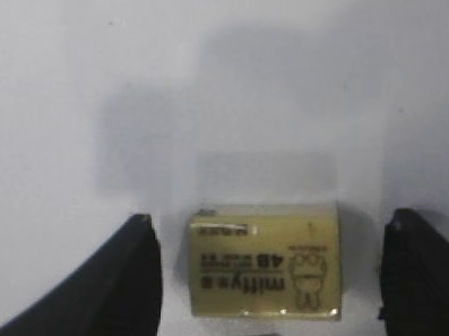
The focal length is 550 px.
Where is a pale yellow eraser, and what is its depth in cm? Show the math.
Location: (265, 260)
Endpoints: (190, 261), (339, 261)
Size in pixels = 339 - 190 = 149 px
Real size ≈ 3.1 cm
Depth = focal length × real size / size in pixels = 550 × 3.1 / 149 = 11.4 cm
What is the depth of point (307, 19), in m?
0.12
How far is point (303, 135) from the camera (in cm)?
12.3
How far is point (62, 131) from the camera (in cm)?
13.1
